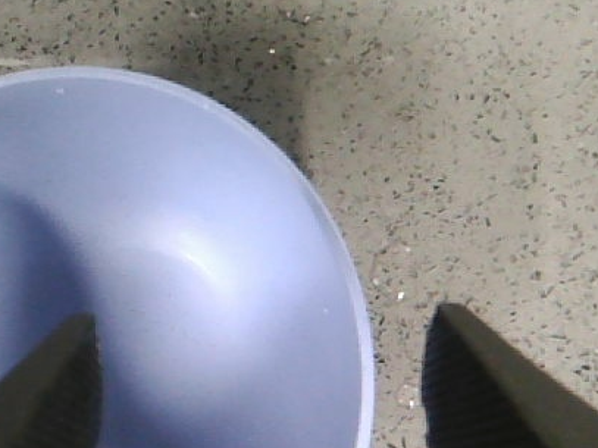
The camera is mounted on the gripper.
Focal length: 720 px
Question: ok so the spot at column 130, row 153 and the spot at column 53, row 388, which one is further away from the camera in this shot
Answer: I think the spot at column 130, row 153.

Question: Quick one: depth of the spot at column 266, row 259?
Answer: Somewhere near 222 mm.

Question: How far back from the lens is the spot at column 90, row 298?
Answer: Around 235 mm.

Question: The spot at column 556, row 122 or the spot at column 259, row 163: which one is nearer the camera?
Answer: It looks like the spot at column 259, row 163 is nearer.

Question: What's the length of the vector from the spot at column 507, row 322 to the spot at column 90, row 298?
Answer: My estimate is 136 mm.

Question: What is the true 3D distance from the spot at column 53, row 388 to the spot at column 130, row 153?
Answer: Approximately 136 mm.

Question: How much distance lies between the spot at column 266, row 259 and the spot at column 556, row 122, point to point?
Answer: Around 110 mm, point to point.

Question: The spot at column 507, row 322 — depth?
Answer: Around 240 mm.

